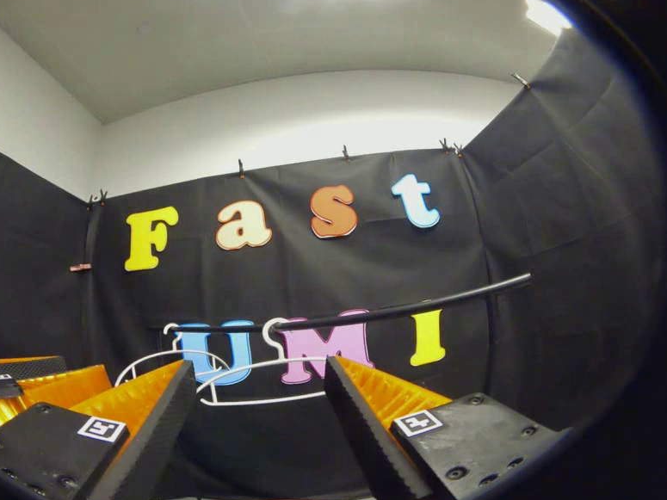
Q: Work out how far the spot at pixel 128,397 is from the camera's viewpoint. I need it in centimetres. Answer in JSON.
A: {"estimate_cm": 8.3}
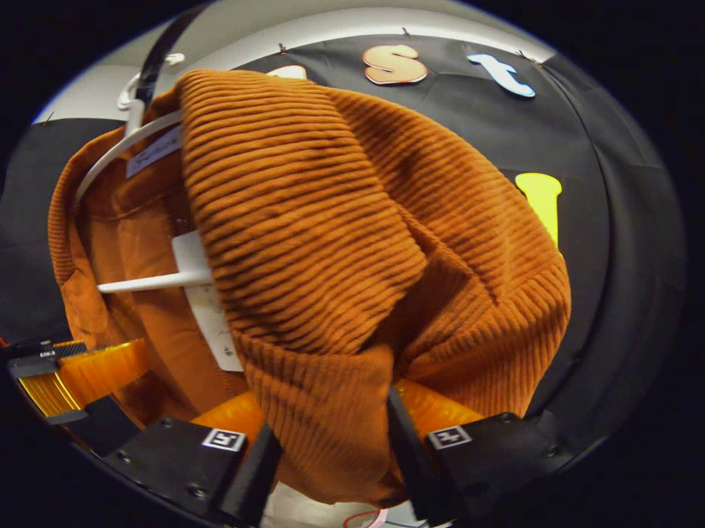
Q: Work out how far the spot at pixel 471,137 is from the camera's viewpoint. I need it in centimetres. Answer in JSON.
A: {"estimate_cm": 46.8}
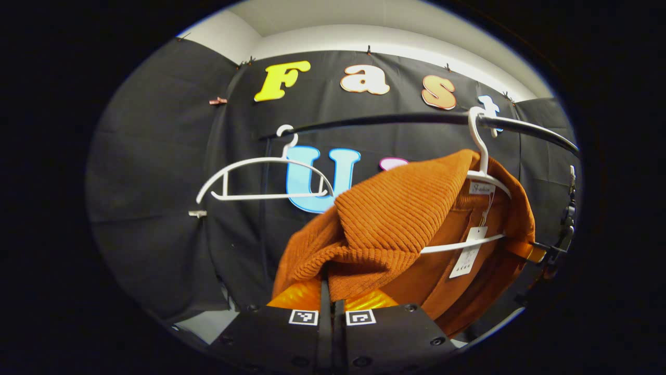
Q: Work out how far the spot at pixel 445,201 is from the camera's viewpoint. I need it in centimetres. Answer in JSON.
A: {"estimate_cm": 9.4}
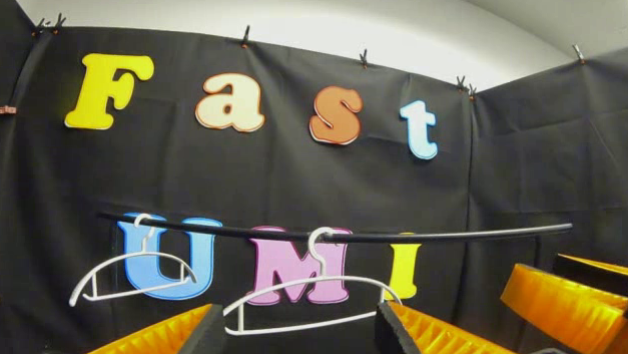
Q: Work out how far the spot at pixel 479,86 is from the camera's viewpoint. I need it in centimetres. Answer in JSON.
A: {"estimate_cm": 146.1}
